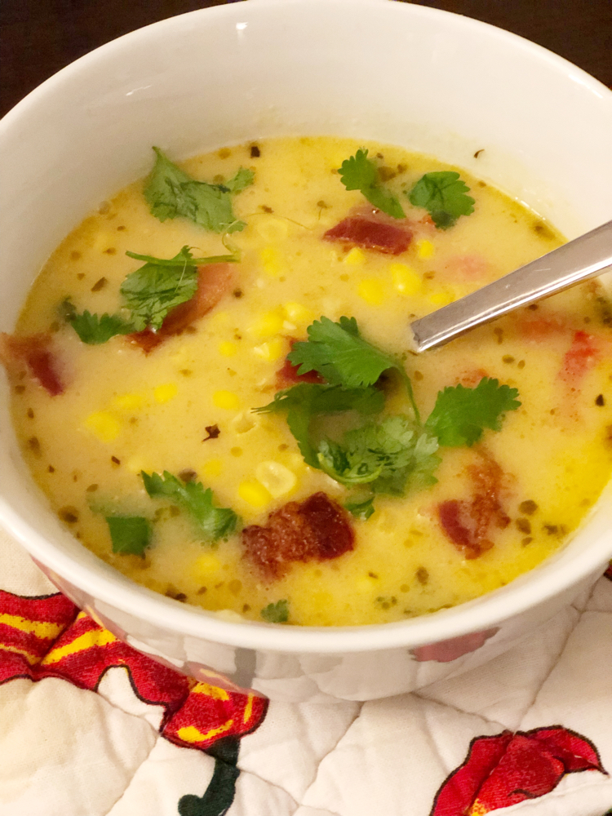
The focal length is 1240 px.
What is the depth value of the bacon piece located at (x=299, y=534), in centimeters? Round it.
27 centimetres.

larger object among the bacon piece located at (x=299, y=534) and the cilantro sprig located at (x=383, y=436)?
The cilantro sprig.

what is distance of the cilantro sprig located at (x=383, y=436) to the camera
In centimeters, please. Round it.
28 centimetres.

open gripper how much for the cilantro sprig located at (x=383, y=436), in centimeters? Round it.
4 centimetres.

